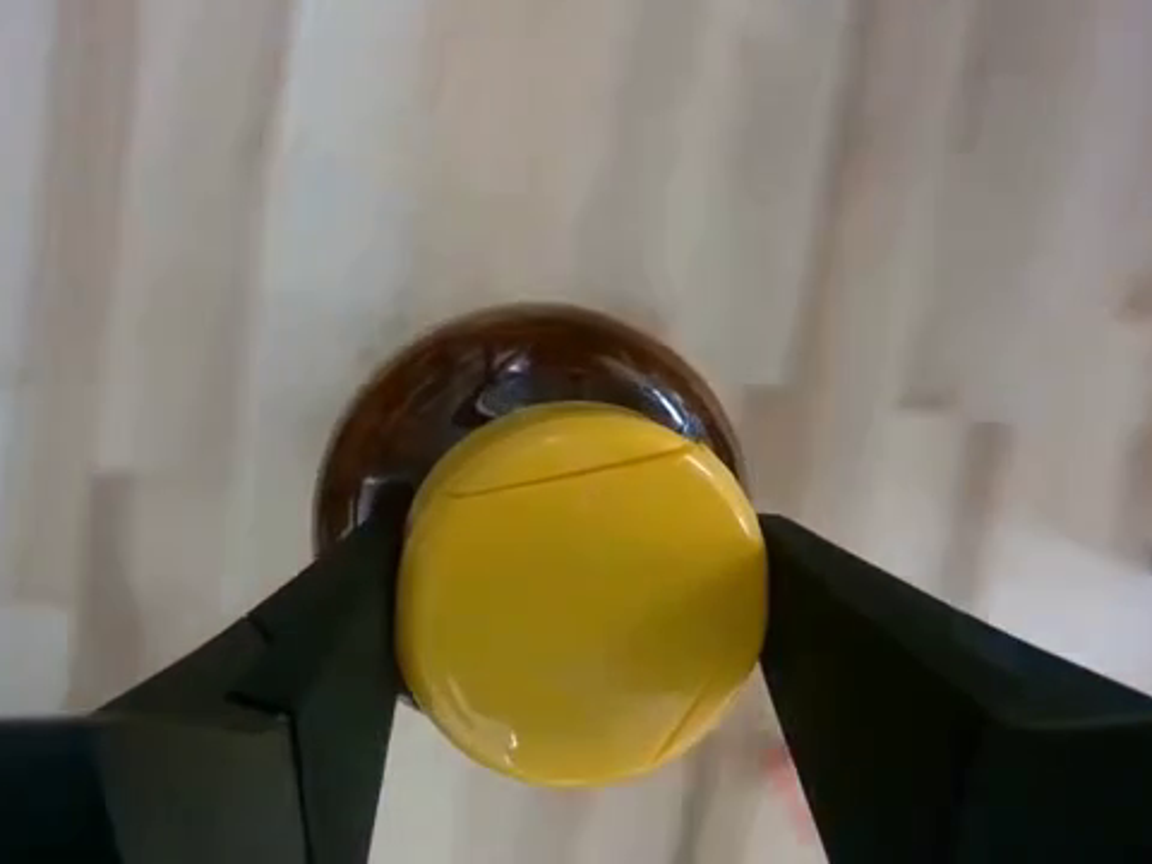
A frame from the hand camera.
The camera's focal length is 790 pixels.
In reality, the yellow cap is 44 mm wide.
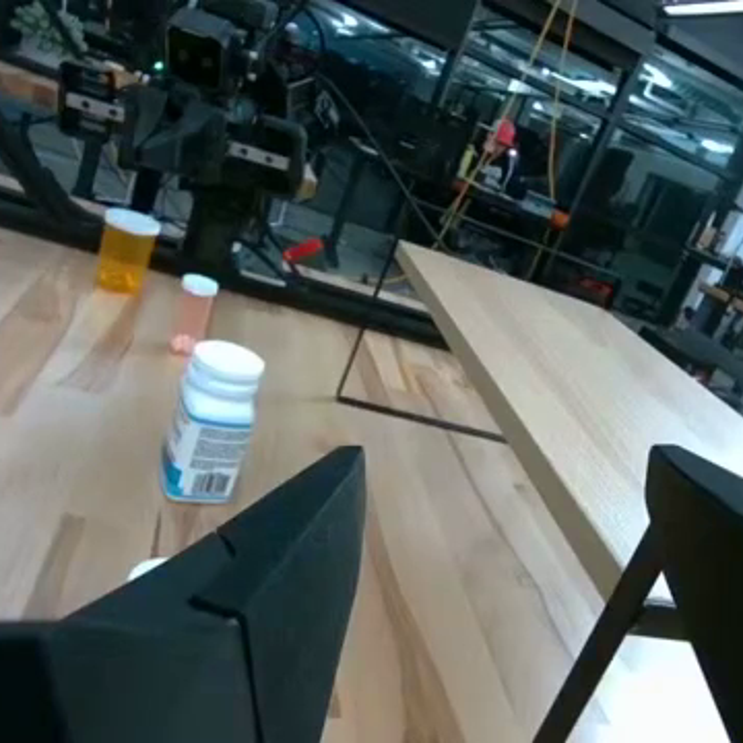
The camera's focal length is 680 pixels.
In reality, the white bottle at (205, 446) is 40 mm wide.
